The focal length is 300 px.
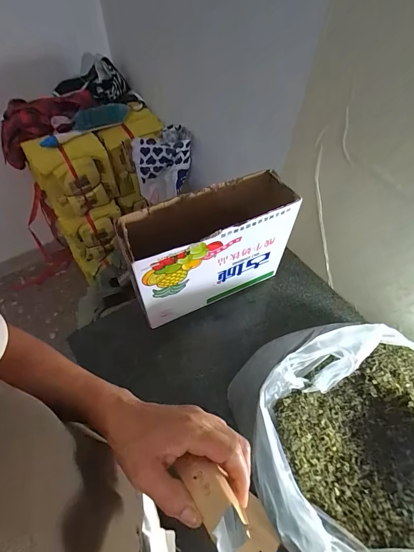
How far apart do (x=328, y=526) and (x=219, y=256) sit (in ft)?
1.436

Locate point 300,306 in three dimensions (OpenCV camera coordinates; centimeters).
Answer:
(23.0, 7.4, 73.6)

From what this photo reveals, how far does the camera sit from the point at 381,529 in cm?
39.9

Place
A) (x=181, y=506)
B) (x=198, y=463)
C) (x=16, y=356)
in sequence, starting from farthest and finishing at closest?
(x=16, y=356) → (x=198, y=463) → (x=181, y=506)

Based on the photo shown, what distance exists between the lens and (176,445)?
25.8cm

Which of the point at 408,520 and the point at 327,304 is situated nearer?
the point at 408,520

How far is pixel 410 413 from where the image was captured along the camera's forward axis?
0.468m

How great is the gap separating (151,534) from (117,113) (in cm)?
126.2

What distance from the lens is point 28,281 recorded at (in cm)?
174.6

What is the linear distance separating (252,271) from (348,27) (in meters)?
0.456

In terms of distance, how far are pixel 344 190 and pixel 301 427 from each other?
45.7cm

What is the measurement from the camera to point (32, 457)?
0.667ft

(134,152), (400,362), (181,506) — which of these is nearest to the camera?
(181,506)

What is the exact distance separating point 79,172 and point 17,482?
1.069 m

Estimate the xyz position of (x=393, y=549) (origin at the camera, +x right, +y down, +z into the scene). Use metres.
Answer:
(0.235, 0.344, 0.376)

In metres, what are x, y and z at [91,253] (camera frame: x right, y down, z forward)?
(-0.533, -0.102, 1.383)

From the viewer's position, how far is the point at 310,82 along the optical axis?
0.560 metres

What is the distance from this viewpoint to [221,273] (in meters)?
0.651

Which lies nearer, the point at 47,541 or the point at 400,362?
the point at 47,541

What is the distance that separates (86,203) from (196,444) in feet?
3.636

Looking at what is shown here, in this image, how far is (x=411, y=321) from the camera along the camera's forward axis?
0.618 m

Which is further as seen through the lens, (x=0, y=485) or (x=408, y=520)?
(x=408, y=520)

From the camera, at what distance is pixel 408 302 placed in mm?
600
